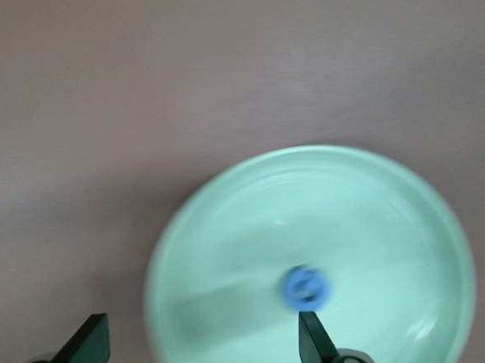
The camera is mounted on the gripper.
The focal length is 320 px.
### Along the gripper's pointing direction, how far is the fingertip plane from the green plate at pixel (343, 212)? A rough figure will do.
approximately 5 centimetres

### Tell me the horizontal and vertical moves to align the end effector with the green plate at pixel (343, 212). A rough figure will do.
9 centimetres right, then 5 centimetres up

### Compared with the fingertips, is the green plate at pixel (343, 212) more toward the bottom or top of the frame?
top

